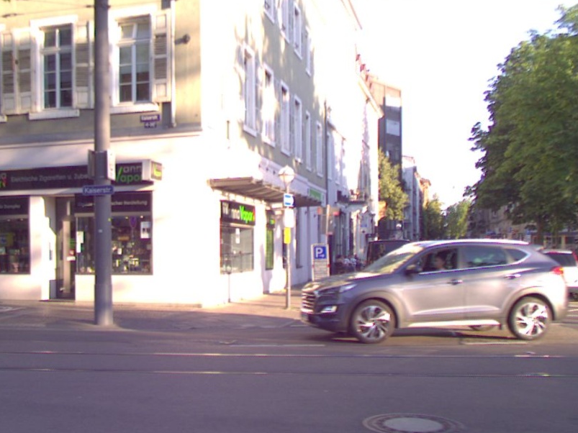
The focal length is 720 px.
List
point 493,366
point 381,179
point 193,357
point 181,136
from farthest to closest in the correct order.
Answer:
point 381,179
point 181,136
point 193,357
point 493,366

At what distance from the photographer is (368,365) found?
9497 millimetres

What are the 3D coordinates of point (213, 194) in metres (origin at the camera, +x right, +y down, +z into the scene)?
(-2.08, -0.57, 19.46)

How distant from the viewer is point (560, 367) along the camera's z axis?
9454mm

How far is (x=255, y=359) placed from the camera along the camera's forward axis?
398 inches

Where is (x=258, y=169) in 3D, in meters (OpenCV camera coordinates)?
(-1.09, -1.52, 24.11)

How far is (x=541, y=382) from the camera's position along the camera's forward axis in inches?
327

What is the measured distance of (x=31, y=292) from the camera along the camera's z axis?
19.4m

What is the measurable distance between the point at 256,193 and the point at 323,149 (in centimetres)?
1792

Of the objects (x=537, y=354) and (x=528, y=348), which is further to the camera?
(x=528, y=348)

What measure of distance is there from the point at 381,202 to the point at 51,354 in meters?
62.5

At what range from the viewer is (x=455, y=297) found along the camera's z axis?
1189 centimetres

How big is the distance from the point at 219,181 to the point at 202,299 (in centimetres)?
337

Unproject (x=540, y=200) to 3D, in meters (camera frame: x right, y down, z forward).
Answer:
(13.41, -0.81, 40.85)

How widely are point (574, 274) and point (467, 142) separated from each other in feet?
129

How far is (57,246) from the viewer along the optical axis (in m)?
20.1

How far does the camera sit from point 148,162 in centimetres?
1875

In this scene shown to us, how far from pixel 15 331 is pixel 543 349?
9.79m

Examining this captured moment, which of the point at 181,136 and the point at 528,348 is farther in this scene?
the point at 181,136

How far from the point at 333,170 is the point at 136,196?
2396 centimetres

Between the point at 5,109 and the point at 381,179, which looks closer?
the point at 5,109

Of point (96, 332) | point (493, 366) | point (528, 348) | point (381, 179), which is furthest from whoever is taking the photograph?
point (381, 179)

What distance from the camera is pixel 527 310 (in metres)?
12.2
